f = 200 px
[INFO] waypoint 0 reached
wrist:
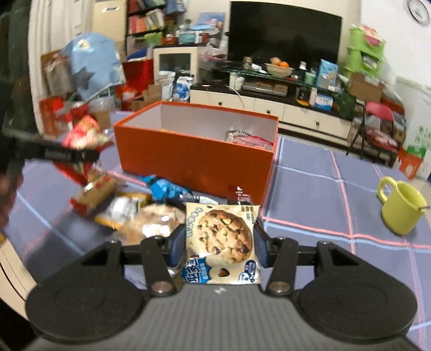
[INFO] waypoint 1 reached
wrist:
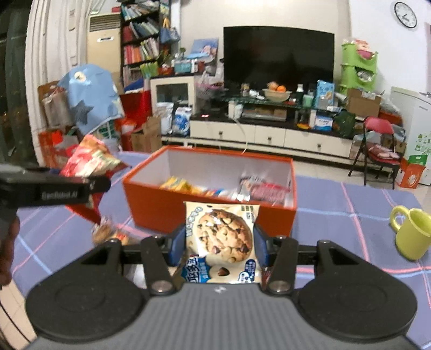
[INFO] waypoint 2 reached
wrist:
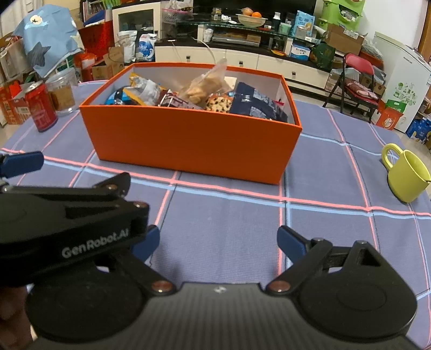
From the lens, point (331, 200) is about 269 mm away.
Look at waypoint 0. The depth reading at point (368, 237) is 268 mm.
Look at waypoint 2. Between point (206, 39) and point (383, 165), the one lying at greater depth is point (206, 39).
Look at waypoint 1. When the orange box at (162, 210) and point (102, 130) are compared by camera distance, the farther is point (102, 130).
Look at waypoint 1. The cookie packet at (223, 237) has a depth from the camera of 121 mm.
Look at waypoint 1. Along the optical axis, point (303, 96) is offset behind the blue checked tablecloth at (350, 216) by 1048 mm.
